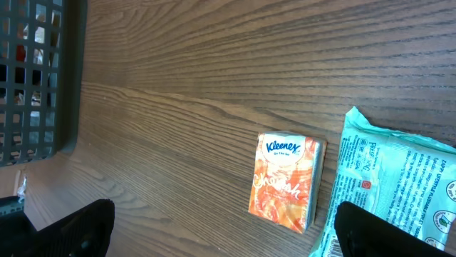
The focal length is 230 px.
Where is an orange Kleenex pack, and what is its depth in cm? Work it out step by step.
Location: (290, 153)
Edges: (278, 223), (293, 132)
Size in the image = √((293 - 278)² + (223 - 132)²) = 92 px
Actual size ≈ 7.5 cm
Distance from the camera = focal length · actual size / size in the image = 230 · 7.5 / 92 = 18.8 cm
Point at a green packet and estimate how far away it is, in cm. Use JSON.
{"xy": [396, 164], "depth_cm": 14.0}
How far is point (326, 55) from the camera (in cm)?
19.1
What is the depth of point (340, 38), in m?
0.185
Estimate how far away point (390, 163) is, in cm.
14.2
